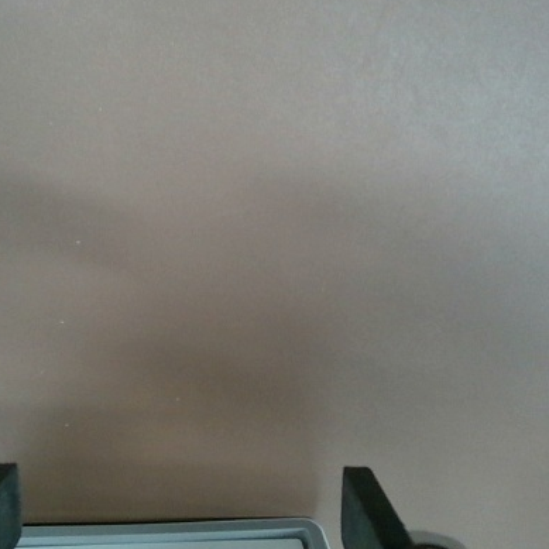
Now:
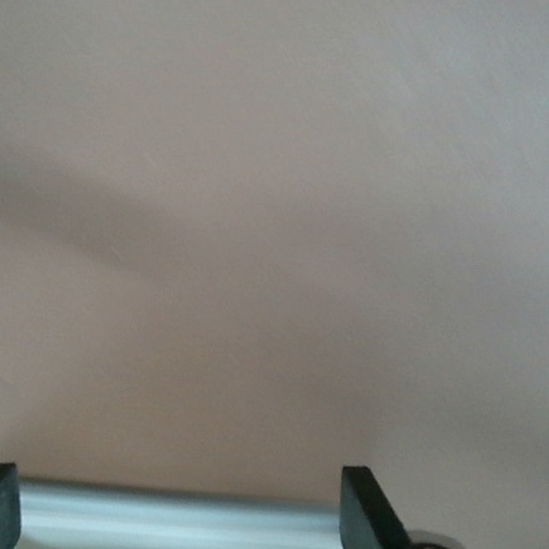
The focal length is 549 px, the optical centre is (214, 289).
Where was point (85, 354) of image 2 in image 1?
[41, 407]
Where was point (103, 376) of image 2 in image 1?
[60, 424]
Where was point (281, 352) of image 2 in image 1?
[213, 386]
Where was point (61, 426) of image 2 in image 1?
[30, 472]
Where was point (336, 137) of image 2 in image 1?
[228, 202]
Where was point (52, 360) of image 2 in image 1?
[14, 415]
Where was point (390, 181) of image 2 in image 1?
[281, 232]
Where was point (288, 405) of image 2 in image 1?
[228, 431]
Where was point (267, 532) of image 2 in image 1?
[225, 545]
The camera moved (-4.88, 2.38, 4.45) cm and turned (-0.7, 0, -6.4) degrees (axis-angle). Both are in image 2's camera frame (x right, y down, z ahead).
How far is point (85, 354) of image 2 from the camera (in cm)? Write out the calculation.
In image 1: (41, 407)
Lens distortion: small
With the camera's turn undone = (41, 407) rotated by (0.7, 0, 6.4) degrees = (30, 380)
Parallax in x = 30 − 85 = -55 px
Pixels from centre = 30 − 214 = -184 px
Depth = (focal length × move right − pixels from centre × move ahead) ÷ parallax = (549 × (-4.88) − (-184) × 4.45) ÷ (-55) = (-2679.12 − (-818.8)) ÷ (-55) = -1860.32 ÷ (-55) = 33.8 cm
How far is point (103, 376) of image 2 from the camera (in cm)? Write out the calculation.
In image 1: (60, 424)
Lens distortion: small
With the camera's turn undone = (60, 424) rotated by (0.7, 0, 6.4) degrees = (47, 399)
Parallax in x = 47 − 103 = -56 px
Pixels from centre = 47 − 214 = -167 px
Depth = (focal length × move right − pixels from centre × move ahead) ÷ parallax = (549 × (-4.88) − (-167) × 4.45) ÷ (-56) = (-2679.12 − (-743.15)) ÷ (-56) = -1935.97 ÷ (-56) = 34.6 cm
